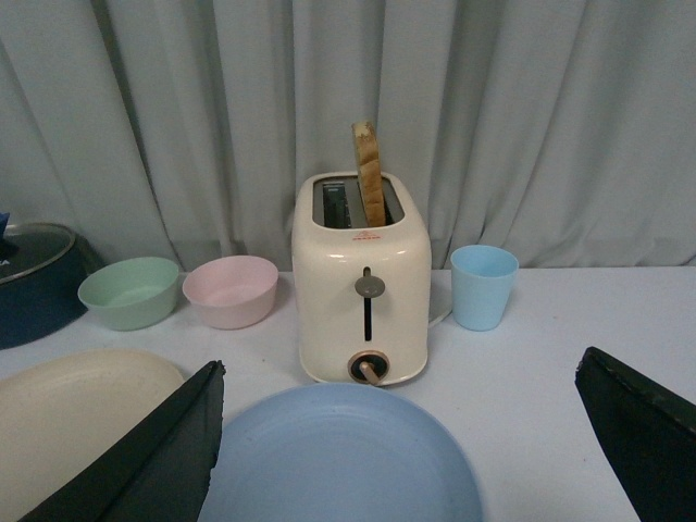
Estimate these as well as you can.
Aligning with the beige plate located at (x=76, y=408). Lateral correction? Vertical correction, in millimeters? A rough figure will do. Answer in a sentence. You point straight at the beige plate located at (x=76, y=408) after moving 280 mm left and 267 mm down.
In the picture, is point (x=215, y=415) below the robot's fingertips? Yes.
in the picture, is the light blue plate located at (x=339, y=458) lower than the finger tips Yes.
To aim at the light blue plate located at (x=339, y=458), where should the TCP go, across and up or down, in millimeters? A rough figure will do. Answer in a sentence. Centering the claw on the light blue plate located at (x=339, y=458) means moving it 16 mm left and 260 mm down.
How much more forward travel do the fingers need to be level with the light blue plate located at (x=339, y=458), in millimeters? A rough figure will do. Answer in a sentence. Counting only the direction the gripper points, the light blue plate located at (x=339, y=458) is ahead of the jaw tips by 163 mm.
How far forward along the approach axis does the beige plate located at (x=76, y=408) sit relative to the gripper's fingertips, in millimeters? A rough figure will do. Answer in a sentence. In the pointing direction, the distance still to close between the jaws and the beige plate located at (x=76, y=408) is 223 mm.
